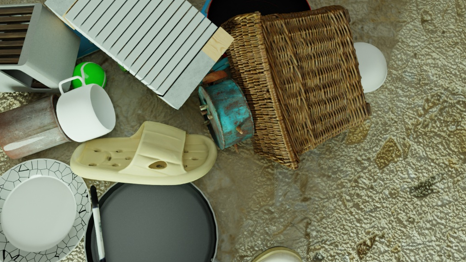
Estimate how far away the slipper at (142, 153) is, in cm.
71.8
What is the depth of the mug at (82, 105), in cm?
73.1
